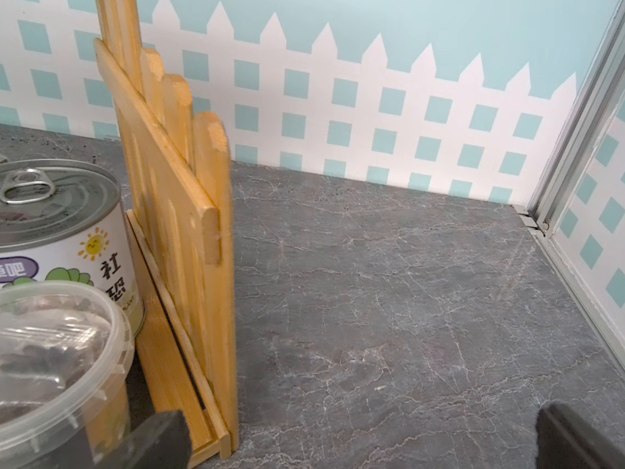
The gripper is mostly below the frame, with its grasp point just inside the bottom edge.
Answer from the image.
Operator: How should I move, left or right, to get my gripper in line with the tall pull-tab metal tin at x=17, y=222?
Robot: Left
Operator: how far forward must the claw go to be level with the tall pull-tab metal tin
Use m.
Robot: 0.083 m
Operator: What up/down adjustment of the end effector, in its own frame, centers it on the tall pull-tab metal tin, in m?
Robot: 0.017 m up
